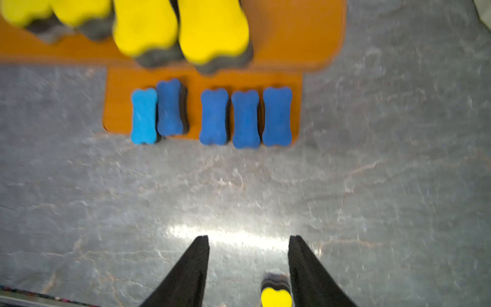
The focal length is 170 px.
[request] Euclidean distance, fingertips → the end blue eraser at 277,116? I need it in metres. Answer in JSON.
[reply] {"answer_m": 0.156}
